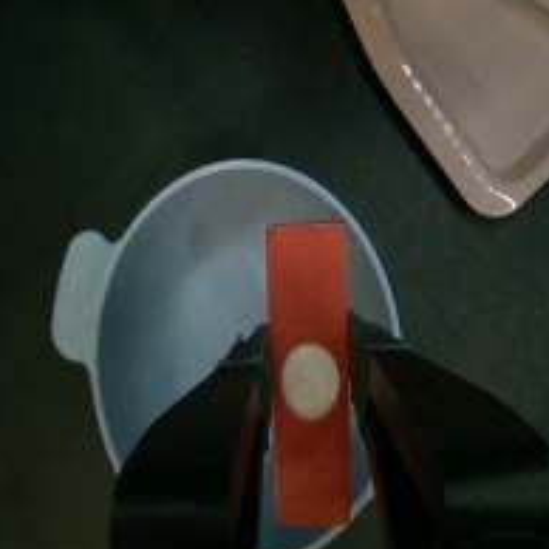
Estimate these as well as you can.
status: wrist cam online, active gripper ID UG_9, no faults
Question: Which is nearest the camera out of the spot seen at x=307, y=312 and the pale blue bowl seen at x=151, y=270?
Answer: spot seen at x=307, y=312

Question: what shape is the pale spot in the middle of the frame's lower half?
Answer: It's a rounded oval.

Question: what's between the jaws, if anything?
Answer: a red-orange block with a pale spot

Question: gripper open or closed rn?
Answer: closed on an object

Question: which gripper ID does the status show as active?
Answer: The active gripper ID is UG_9.

